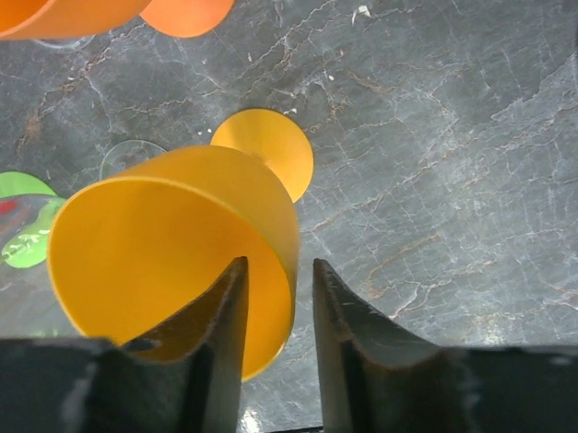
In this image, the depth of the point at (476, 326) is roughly 31 centimetres.
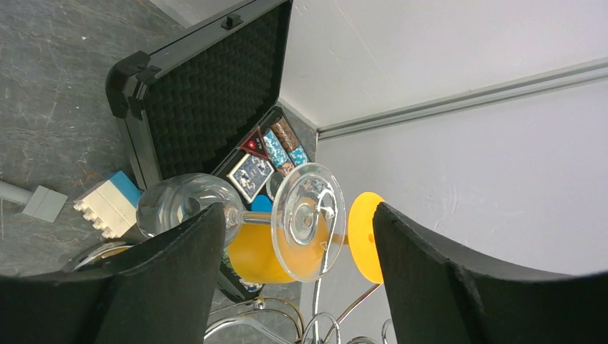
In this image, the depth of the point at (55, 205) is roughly 34 centimetres.
